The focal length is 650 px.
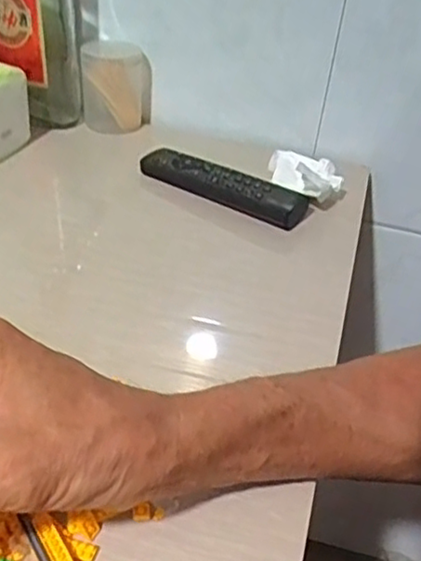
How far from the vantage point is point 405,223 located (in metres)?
0.688

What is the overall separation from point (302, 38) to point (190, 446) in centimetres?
45.4

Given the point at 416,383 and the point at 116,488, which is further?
the point at 416,383

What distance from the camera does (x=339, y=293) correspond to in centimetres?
47.7

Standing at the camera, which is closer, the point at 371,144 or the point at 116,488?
the point at 116,488

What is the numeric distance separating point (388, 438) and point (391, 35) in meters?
0.401

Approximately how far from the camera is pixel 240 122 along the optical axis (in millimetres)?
685

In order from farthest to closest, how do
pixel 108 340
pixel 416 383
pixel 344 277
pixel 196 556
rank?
pixel 344 277 → pixel 108 340 → pixel 416 383 → pixel 196 556

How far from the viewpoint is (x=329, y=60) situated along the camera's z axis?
620 mm

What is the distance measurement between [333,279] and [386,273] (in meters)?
0.248

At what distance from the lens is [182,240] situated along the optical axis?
52.4 centimetres

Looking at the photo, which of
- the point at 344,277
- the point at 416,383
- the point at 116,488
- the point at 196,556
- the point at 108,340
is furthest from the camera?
the point at 344,277

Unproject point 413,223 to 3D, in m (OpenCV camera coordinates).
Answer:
(0.208, -0.054, 0.686)

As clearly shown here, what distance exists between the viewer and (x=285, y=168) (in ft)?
1.937

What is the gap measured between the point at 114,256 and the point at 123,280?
3.1 cm

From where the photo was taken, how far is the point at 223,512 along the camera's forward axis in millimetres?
312

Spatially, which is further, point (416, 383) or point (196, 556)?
point (416, 383)

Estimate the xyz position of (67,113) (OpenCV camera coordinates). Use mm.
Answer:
(-137, -154, 668)

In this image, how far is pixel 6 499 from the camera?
22.1 cm

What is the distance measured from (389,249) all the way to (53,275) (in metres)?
0.386

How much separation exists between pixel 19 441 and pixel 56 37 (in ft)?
1.627

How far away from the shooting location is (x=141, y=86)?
0.659 metres

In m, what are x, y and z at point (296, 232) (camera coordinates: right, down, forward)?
(0.070, -0.035, 0.544)
